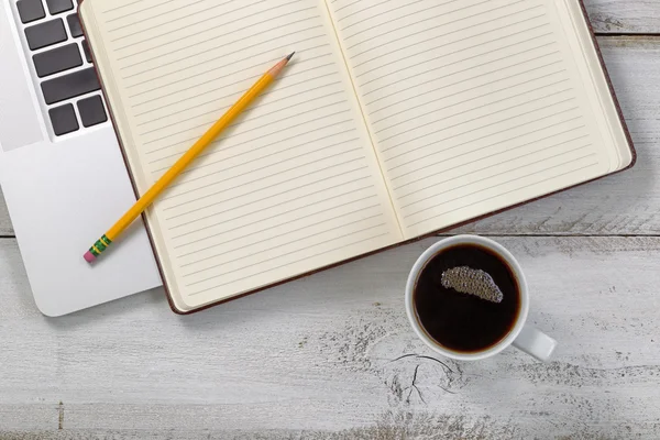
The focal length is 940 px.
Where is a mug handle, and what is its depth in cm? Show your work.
Location: (535, 343)
Endpoints: (518, 334), (552, 351)
Size in the image = sqrt((552 - 518)^2 + (351 - 334)^2) = 38 px
Actual size: about 2.4 cm
Depth = focal length * actual size / size in the image = 940 * 2.4 / 38 = 59.4 cm
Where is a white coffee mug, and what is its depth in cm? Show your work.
Location: (518, 329)
Endpoints: (417, 260), (550, 355)
Size in the image = sqrt((550 - 417)^2 + (355 - 260)^2) = 163 px
Actual size: about 10.3 cm
Depth = focal length * actual size / size in the image = 940 * 10.3 / 163 = 59.4 cm
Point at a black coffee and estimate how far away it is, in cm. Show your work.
Location: (465, 308)
Endpoints: (439, 253), (491, 345)
Size in the image = sqrt((491 - 439)^2 + (345 - 253)^2) = 106 px
Actual size: about 6.8 cm
Depth = focal length * actual size / size in the image = 940 * 6.8 / 106 = 60.3 cm
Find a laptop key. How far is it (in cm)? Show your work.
Location: (70, 86)
Endpoints: (43, 94), (97, 77)
Size in the image = sqrt((97 - 43)^2 + (94 - 77)^2) = 57 px
Actual size: about 3.8 cm
Depth = focal length * actual size / size in the image = 940 * 3.8 / 57 = 62.7 cm
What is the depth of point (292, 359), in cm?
66.6
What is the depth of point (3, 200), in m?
0.664
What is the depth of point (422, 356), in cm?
66.4
